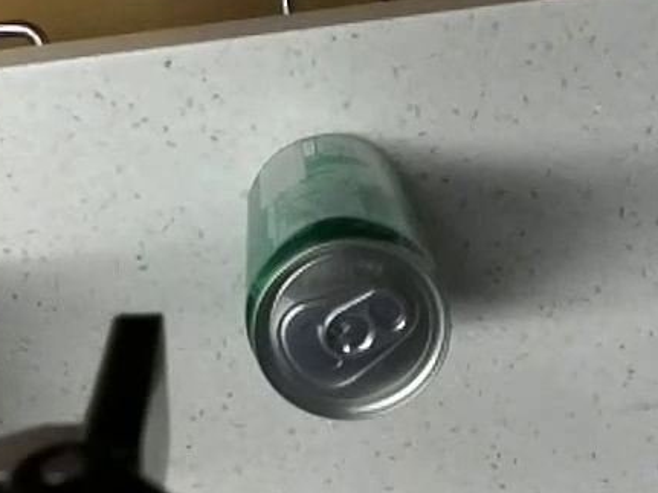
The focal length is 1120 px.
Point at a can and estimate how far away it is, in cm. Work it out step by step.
Location: (345, 301)
Edge pixels: (246, 307), (426, 247)
Size in pixels = √((426 − 246)² + (307 − 247)²) = 190 px
Real size ≈ 5.0 cm
Depth = focal length × real size ÷ size in pixels = 1120 × 5.0 ÷ 190 = 29.5 cm
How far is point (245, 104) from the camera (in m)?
0.384
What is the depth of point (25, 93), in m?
0.381
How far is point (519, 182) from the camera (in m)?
0.396
